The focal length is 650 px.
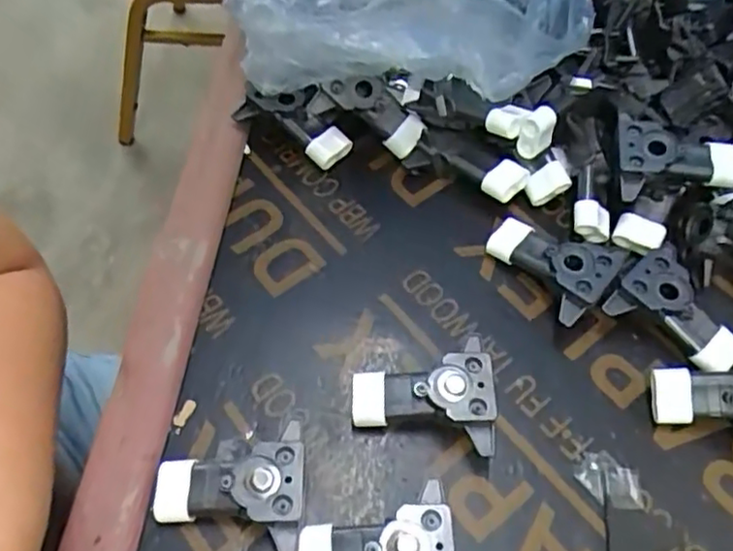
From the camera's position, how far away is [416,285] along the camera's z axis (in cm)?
35.1

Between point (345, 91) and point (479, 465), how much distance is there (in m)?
0.215

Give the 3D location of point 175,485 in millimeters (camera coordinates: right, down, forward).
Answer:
(-84, 92, 282)

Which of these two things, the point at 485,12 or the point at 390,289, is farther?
the point at 390,289

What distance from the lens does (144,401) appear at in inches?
11.98

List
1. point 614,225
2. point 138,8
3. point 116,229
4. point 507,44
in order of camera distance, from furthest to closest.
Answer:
point 116,229
point 138,8
point 614,225
point 507,44

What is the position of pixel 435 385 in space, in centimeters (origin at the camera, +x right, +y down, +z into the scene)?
(3.2, 5.0, 29.6)

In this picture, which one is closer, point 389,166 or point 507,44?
point 507,44

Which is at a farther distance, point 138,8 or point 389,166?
point 138,8

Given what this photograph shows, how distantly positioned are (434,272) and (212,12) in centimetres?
110.5

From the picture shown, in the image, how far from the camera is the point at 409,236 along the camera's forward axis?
1.209ft

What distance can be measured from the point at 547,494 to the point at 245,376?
15.4cm

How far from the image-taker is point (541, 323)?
0.345 m

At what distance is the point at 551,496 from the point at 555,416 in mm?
38

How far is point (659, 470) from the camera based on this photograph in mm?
301

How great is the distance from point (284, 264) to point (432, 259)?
0.082 meters

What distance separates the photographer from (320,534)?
27.3cm

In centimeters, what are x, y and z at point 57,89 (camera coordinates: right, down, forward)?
(-63.2, -38.0, 132.1)

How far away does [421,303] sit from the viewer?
347mm

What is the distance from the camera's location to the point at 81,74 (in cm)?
161.8

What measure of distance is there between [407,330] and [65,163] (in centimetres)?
117.5

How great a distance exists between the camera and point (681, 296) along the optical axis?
326 millimetres

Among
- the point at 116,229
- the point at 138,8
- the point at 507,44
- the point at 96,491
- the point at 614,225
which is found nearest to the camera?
the point at 96,491
